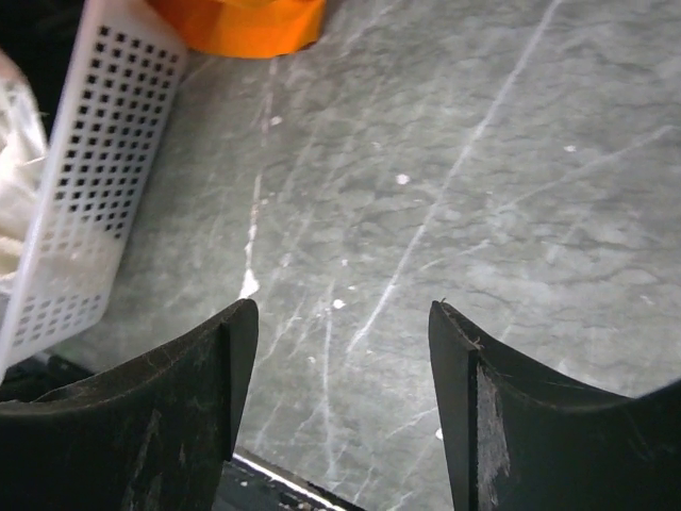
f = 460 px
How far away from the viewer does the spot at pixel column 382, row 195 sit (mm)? 300 millimetres
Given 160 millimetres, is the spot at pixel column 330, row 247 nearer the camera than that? No
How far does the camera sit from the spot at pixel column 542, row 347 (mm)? 253 millimetres
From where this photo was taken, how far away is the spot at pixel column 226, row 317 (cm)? 12.4 centimetres
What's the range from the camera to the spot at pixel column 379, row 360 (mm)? 305 millimetres
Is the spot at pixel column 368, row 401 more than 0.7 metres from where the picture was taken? No
